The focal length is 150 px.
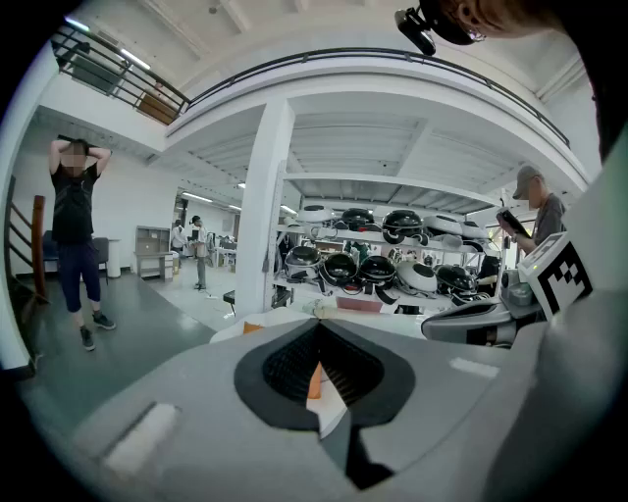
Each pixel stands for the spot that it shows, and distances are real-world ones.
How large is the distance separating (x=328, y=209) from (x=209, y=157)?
296.1 cm

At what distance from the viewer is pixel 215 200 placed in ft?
13.520

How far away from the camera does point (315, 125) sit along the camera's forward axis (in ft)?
5.260

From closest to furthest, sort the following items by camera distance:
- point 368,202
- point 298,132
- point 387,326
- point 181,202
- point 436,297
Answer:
point 436,297 < point 387,326 < point 368,202 < point 298,132 < point 181,202

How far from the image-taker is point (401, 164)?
199.4 centimetres

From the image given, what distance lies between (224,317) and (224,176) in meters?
3.237

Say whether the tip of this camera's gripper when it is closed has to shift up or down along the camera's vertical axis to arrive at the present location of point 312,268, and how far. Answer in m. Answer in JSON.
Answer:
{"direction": "down", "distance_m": 0.101}

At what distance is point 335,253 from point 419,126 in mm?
1754

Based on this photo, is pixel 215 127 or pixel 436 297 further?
pixel 215 127

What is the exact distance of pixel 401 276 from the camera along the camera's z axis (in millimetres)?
1040

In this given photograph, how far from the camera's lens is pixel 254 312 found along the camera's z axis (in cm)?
105.3

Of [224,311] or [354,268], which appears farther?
[224,311]

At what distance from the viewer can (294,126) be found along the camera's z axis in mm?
1660

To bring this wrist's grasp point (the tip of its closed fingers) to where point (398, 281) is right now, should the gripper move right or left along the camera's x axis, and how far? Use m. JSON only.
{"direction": "right", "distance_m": 0.649}

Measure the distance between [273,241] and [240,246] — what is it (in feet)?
0.837

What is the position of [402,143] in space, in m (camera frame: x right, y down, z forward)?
(1.212, -1.481, 1.663)

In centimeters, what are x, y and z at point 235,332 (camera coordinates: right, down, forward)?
(-52.5, 55.2, 82.0)

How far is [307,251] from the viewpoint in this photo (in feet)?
3.967

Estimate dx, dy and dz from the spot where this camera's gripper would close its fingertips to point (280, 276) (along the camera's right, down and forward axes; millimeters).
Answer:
(-289, 160, 1000)

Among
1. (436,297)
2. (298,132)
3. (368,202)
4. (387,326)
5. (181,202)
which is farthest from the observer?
(181,202)

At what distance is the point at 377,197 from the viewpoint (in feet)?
4.524

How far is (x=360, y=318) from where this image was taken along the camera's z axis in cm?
137.9

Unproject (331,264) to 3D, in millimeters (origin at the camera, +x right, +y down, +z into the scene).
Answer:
(114, 126, 1158)

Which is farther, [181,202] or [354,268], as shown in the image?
[181,202]

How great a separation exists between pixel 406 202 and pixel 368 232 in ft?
2.680

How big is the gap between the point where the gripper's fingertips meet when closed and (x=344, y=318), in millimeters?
1434

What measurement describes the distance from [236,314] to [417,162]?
122.92 inches
